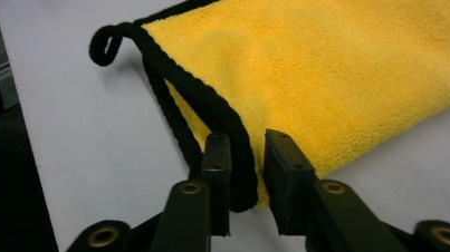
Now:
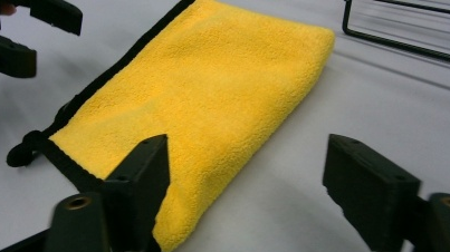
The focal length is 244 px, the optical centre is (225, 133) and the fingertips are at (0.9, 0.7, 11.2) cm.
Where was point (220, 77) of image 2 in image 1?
[361, 40]
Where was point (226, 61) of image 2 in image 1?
[372, 22]
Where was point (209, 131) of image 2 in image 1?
[336, 104]
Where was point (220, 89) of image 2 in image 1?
[359, 57]
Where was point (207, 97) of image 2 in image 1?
[340, 61]
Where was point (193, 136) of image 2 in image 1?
[316, 106]
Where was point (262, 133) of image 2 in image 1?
[399, 126]
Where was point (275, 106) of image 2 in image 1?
[426, 101]
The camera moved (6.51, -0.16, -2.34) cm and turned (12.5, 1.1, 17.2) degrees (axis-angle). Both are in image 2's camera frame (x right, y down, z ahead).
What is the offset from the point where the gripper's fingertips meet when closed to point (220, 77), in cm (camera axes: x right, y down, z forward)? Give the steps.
Same point in image 1: (361, 40)
Lens distortion: small
With the camera's turn undone = (361, 40) rotated by (-12.5, -1.1, -17.2) degrees = (322, 65)
Shift in x = 322 − 220 = 102 px
Pixels from centre = 322 − 225 = 97 px
Depth = (focal length × move right − pixels from centre × move ahead) ÷ shift = (244 × 6.51 − 97 × (-2.34)) ÷ 102 = (1588.44 − (-226.98)) ÷ 102 = 1815.42 ÷ 102 = 17.8 cm
Right of the camera = (x − centre x) × depth ÷ focal length = (220 − 225) × 17.8 ÷ 244 = -0.4 cm
Down from the camera = (y − centre y) × depth ÷ focal length = (77 − 133) × 17.8 ÷ 244 = -4.1 cm
Offset = (right, down, depth) − fingertips = (-0.4, -4.1, 17.8) − (0.9, 0.7, 11.2) = (-1.3, -4.8, 6.6) cm
Would closing now pinch that exact spot? no
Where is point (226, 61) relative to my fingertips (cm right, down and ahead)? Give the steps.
Same point in image 1: (372, 22)
Lens distortion: small
With the camera's turn undone = (372, 22) rotated by (-12.5, -1.1, -17.2) degrees = (326, 48)
Shift in x = 326 − 226 = 100 px
Pixels from centre = 326 − 225 = 101 px
Depth = (focal length × move right − pixels from centre × move ahead) ÷ shift = (244 × 6.51 − 101 × (-2.34)) ÷ 100 = (1588.44 − (-236.34)) ÷ 100 = 1824.78 ÷ 100 = 18.2 cm
Right of the camera = (x − centre x) × depth ÷ focal length = (226 − 225) × 18.2 ÷ 244 = 0.1 cm
Down from the camera = (y − centre y) × depth ÷ focal length = (61 − 133) × 18.2 ÷ 244 = -5.4 cm
Offset = (right, down, depth) − fingertips = (0.1, -5.4, 18.2) − (0.9, 0.7, 11.2) = (-0.8, -6.1, 7.0) cm
Would closing now pinch that exact spot? no
